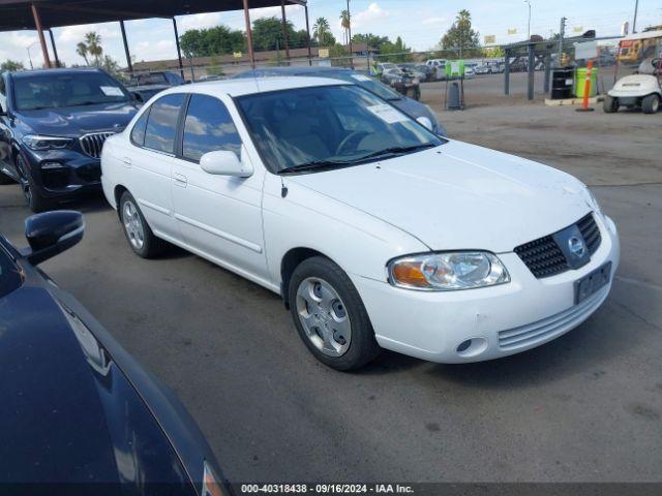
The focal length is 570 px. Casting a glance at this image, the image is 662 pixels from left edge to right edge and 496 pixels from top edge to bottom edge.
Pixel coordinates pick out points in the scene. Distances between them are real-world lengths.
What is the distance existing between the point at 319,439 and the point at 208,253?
2071 millimetres

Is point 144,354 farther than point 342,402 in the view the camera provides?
Yes

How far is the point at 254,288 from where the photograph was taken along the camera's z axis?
4684mm

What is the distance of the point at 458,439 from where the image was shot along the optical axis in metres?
2.77

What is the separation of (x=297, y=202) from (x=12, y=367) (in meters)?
1.87

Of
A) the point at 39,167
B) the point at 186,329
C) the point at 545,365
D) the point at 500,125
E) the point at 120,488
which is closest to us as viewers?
the point at 120,488

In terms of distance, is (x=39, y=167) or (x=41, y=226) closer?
(x=41, y=226)

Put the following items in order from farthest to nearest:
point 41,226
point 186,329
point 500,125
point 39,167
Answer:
point 500,125 → point 39,167 → point 186,329 → point 41,226

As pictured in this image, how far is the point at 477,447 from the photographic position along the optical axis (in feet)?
8.87

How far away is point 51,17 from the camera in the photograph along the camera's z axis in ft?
84.9

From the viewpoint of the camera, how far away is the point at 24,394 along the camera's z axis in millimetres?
1698

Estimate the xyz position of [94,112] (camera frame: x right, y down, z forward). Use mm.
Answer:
(-3251, -1871, 7832)

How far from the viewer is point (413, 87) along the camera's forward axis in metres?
21.8

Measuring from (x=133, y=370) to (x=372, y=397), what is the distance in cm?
153

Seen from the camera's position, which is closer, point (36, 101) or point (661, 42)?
point (36, 101)

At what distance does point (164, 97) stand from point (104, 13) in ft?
79.1

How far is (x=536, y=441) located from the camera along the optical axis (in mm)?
2711

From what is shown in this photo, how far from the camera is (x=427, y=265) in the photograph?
280cm

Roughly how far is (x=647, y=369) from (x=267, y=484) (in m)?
2.22

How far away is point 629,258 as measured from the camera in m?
4.85

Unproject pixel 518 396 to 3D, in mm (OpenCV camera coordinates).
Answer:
(1009, 798, 3061)

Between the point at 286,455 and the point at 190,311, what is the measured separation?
1918mm

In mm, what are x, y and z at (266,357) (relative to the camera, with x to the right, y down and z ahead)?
(-411, 694, 3619)
